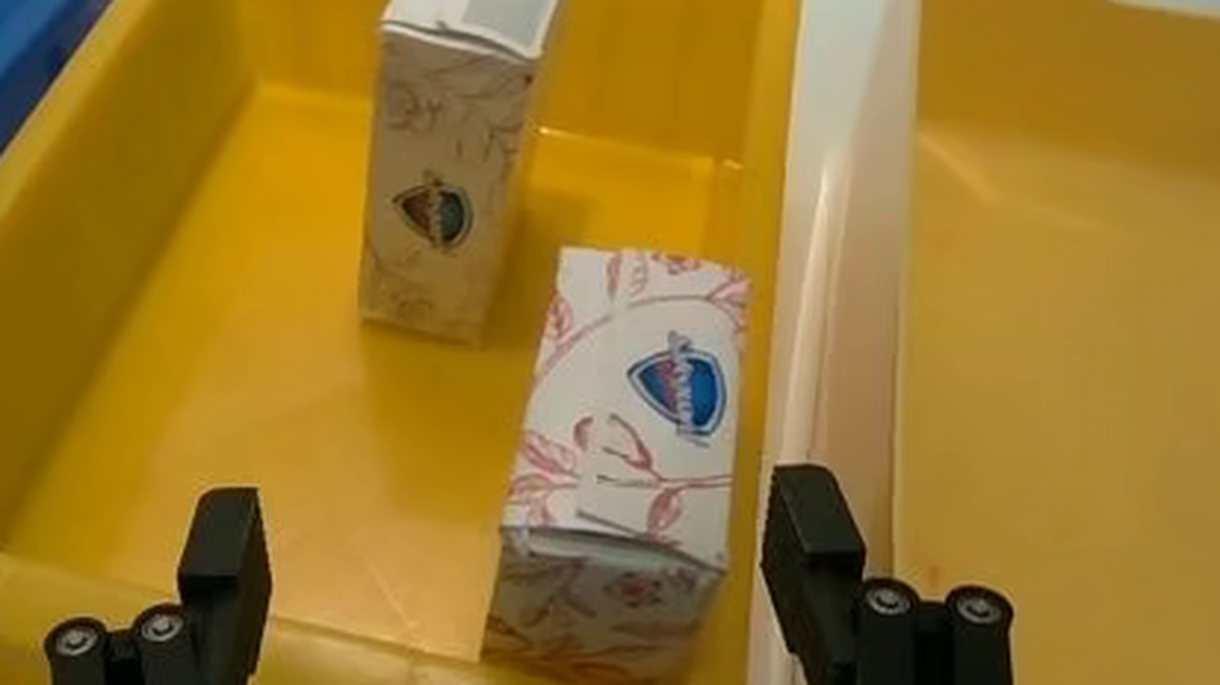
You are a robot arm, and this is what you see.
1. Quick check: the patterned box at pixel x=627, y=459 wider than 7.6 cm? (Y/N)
N
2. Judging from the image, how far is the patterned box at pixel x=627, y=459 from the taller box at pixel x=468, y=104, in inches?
4.2 in
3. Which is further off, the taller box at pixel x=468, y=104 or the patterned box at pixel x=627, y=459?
The taller box
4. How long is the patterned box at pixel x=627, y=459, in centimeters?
7.0 cm
